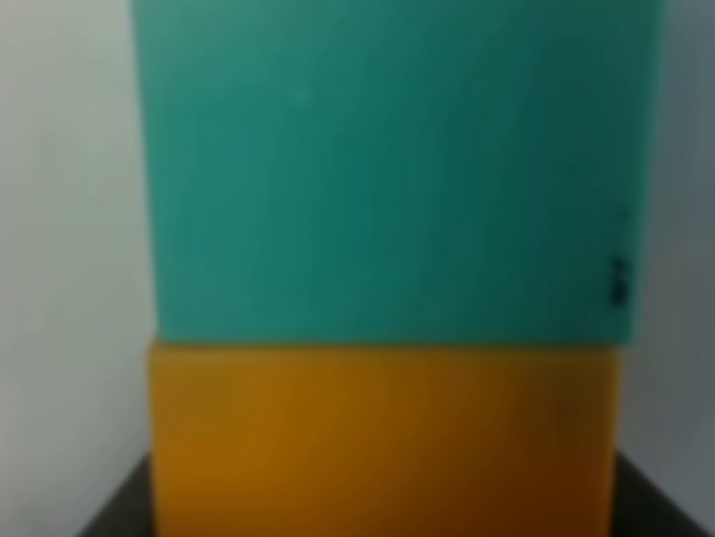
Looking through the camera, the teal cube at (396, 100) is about 8.7cm away.
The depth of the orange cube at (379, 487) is 9.9cm.
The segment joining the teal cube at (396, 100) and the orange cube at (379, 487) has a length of 3.7cm.
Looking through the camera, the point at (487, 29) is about 8.5cm away.
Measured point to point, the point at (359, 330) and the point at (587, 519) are 2.9cm apart.
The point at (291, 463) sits 9.8cm from the camera.
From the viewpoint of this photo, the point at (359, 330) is 9.5cm away.
